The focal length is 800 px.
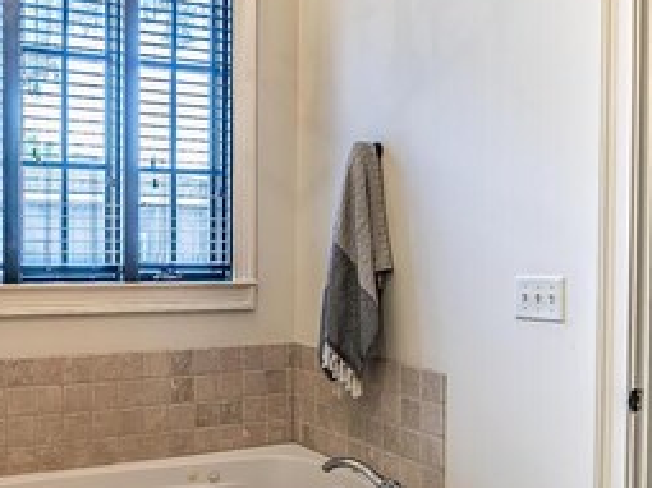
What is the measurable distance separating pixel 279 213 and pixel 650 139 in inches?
63.0

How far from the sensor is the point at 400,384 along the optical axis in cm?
286

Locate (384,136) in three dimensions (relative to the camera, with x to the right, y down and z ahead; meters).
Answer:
(0.19, -0.38, 2.96)

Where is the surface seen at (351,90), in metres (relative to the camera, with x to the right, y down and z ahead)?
(0.08, -0.58, 3.12)

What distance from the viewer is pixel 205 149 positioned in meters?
3.25

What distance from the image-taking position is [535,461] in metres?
2.36

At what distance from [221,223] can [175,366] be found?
2.03ft

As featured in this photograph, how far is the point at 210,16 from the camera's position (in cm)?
325

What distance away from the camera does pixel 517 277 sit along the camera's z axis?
243cm

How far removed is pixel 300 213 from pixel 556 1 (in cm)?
141

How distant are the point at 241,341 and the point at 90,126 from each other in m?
1.06

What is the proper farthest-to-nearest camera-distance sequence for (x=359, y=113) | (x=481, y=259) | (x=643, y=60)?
(x=359, y=113), (x=481, y=259), (x=643, y=60)

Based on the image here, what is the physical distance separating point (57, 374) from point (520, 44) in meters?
1.88

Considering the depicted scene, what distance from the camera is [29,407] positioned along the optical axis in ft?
9.04

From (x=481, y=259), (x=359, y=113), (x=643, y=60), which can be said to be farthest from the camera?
(x=359, y=113)

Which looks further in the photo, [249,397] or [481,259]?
[249,397]

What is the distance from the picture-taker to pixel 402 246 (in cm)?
288

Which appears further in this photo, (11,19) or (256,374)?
(256,374)

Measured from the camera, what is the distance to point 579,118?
2255 millimetres

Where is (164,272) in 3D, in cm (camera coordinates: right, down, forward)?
(-65, 11, 313)

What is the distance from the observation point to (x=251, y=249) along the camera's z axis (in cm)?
331

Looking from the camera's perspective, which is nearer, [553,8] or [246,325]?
[553,8]

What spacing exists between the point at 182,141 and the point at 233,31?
0.50 m
